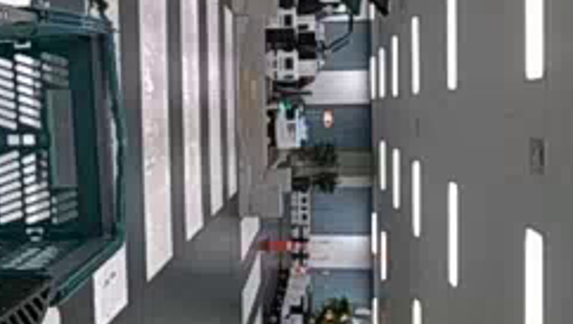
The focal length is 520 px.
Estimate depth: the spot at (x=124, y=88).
About 2.76 m from the camera.
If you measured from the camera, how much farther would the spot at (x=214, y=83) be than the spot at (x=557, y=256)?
By about 1.42 m.
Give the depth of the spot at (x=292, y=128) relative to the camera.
The camera is 9.38 m from the spot at (x=292, y=128).
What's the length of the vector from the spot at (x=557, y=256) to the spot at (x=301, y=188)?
I'd say 10.59 m.
